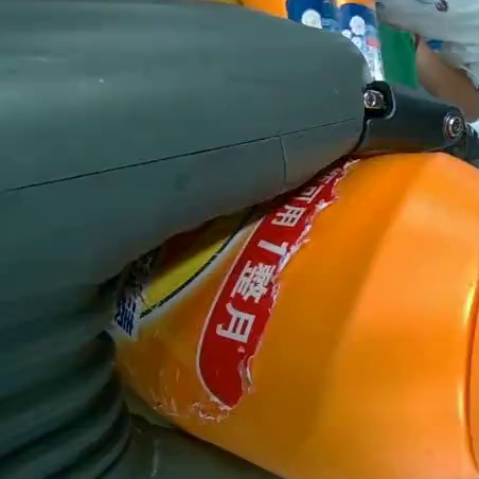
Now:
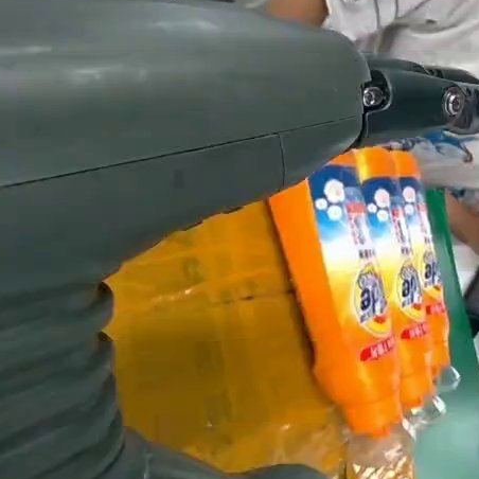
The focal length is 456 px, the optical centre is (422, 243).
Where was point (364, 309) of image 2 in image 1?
hidden
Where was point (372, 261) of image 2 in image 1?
hidden
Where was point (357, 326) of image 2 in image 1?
hidden
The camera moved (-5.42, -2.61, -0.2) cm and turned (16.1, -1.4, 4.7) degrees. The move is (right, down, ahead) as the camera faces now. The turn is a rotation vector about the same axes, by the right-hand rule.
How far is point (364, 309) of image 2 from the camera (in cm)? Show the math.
Match in image 1: hidden, so can't triangulate
Depth by eye ~ 37.5 cm
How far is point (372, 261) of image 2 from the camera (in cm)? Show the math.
Match in image 1: hidden, so can't triangulate
Depth by eye ~ 39.4 cm
